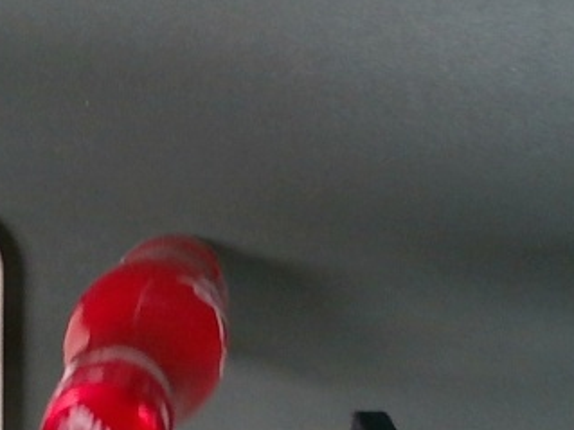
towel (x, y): Not found.
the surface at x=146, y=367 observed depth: 0.170 m.
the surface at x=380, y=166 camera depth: 0.331 m.
